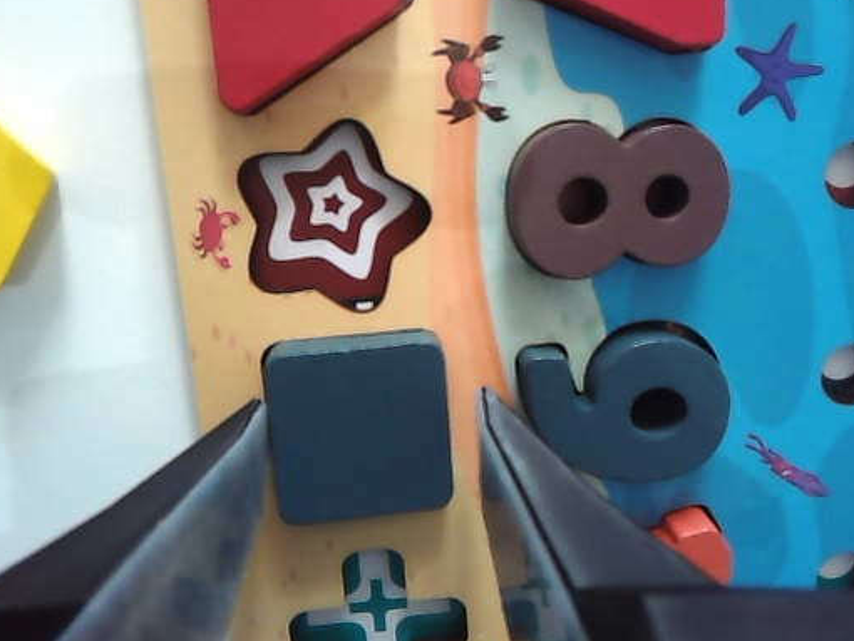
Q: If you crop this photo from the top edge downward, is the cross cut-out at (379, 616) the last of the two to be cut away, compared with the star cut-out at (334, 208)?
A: Yes.
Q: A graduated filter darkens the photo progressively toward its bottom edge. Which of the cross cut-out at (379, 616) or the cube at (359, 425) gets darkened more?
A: The cross cut-out.
